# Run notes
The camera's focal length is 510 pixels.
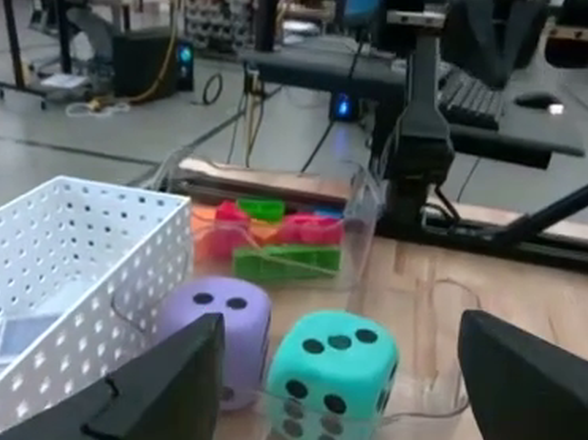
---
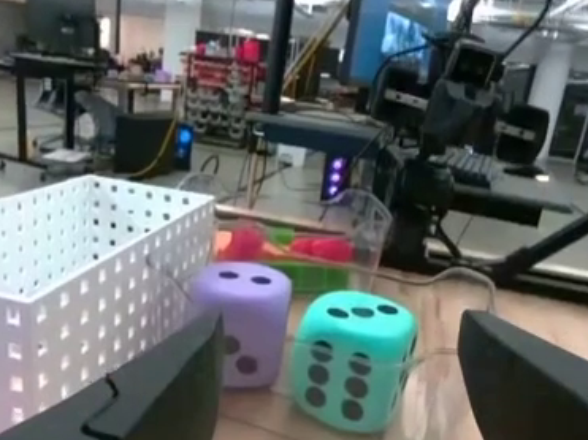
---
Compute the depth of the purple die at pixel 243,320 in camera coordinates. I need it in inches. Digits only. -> 15.5
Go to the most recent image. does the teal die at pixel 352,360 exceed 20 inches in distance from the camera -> Nope.
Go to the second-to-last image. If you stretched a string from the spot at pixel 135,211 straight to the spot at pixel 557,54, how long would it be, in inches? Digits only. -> 16.1
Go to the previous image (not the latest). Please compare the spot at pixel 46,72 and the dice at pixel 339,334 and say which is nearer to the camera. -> dice at pixel 339,334
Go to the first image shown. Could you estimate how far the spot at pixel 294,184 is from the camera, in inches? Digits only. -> 33.1
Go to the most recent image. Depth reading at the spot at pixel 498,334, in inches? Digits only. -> 3.5
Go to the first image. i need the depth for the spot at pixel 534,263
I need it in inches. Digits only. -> 27.0
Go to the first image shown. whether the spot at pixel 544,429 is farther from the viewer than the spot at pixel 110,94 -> Nope.
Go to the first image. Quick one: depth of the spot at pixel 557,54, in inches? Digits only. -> 17.1
